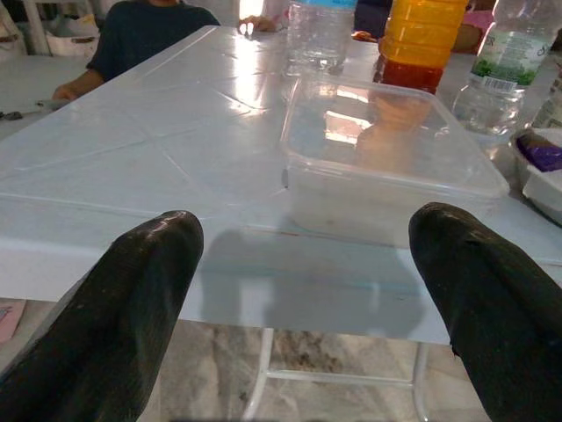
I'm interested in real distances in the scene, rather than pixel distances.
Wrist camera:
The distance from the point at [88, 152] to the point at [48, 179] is 4.0 centimetres.
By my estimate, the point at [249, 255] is 17.9 centimetres from the camera.
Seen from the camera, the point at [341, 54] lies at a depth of 35.3 centimetres.
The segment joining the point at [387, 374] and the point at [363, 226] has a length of 87.0 centimetres.
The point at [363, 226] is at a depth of 19.4 centimetres.
